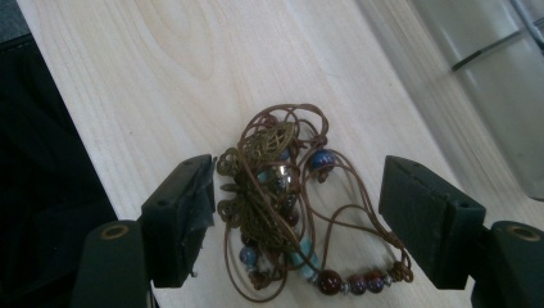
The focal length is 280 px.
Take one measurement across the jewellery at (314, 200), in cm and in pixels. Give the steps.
Actual size: about 6.3 cm
Opposite edges: (219, 214), (366, 193)
Size in the image = sqrt((366 - 219)^2 + (214 - 193)^2) = 148 px
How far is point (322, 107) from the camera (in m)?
0.124
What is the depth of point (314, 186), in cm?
12.1
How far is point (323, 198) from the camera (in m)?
0.120
